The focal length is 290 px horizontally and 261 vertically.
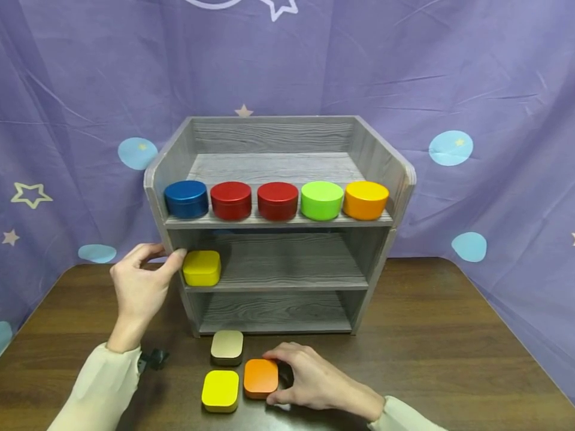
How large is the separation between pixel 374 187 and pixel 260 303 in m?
0.376

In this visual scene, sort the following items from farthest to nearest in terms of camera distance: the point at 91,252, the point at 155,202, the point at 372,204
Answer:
1. the point at 91,252
2. the point at 372,204
3. the point at 155,202

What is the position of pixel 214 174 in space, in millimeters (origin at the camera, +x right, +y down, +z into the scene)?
(-126, -78, 482)

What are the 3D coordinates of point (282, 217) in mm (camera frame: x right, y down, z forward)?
(-7, 3, 379)

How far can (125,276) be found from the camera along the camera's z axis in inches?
14.14

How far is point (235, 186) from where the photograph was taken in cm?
37.1

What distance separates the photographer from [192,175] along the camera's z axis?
47.5 cm

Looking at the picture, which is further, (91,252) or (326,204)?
(91,252)

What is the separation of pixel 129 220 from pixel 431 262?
773 millimetres

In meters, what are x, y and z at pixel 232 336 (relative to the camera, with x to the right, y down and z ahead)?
(-0.101, 0.247, 0.518)

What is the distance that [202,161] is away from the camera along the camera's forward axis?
0.521 meters

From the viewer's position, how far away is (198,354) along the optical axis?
526mm

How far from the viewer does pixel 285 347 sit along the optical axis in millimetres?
473

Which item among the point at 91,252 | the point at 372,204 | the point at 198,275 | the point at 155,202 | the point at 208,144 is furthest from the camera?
the point at 91,252

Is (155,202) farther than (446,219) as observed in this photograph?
No

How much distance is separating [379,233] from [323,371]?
0.241 meters

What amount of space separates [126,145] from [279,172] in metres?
0.305

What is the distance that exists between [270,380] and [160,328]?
0.267m

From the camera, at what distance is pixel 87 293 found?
62.3 cm

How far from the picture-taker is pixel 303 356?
439 millimetres

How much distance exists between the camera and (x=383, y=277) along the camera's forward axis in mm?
729

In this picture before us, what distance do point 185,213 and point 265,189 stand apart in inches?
4.31

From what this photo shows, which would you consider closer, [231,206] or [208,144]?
[231,206]
